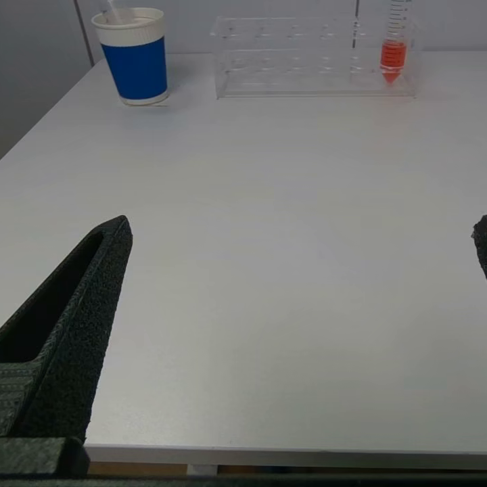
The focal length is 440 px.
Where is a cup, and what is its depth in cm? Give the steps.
Position in the image: (130, 28)
Endpoints: (106, 57), (164, 54)
Span in pixels = sqrt((164 - 106)**2 + (57 - 54)**2) = 58 px
Physical span ~ 6.5 cm
Depth = focal length * physical span / span in pixels = 440 * 6.5 / 58 = 49.3 cm
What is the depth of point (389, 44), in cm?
49.3
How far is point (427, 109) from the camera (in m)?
0.484
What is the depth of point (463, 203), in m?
0.352
